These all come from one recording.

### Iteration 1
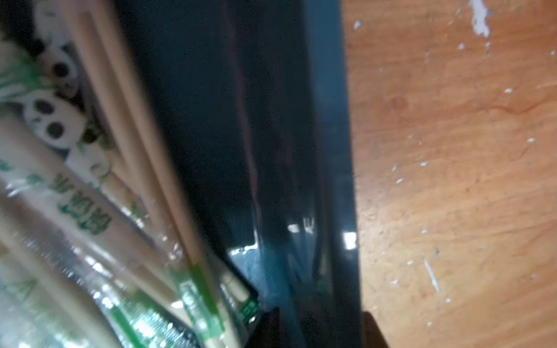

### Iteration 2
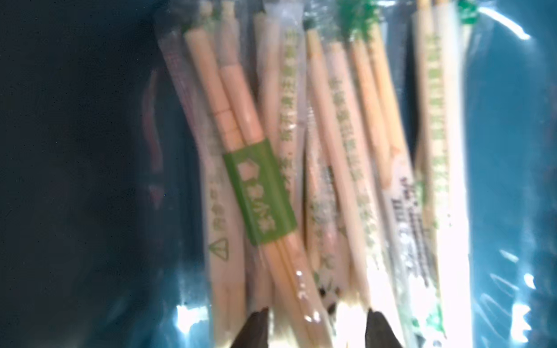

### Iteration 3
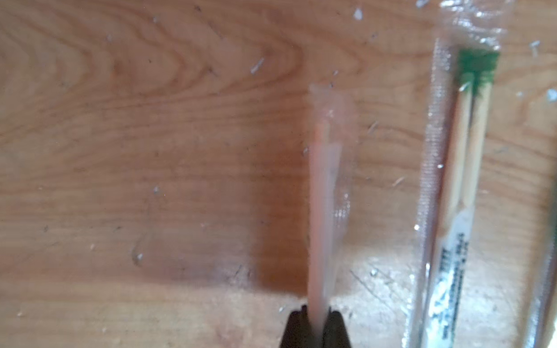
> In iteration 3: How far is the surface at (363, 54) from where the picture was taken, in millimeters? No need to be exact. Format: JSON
{"answer_mm": 86}
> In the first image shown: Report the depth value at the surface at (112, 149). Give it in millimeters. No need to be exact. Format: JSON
{"answer_mm": 97}

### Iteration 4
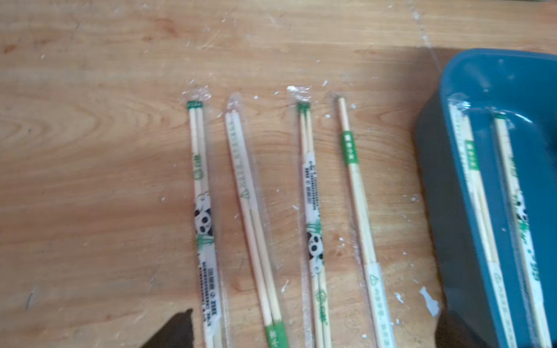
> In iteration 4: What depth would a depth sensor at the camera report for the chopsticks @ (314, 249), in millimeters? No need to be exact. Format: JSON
{"answer_mm": 218}
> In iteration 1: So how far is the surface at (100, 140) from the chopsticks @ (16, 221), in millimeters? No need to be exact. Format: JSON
{"answer_mm": 31}
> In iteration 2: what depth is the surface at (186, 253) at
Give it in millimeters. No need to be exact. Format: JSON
{"answer_mm": 109}
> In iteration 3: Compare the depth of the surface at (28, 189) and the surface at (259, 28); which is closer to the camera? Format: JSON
{"answer": "surface at (259, 28)"}
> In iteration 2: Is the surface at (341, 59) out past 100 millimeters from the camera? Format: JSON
{"answer": false}
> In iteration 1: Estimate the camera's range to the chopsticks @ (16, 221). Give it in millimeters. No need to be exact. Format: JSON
{"answer_mm": 97}
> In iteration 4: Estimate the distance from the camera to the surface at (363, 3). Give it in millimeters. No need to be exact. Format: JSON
{"answer_mm": 299}
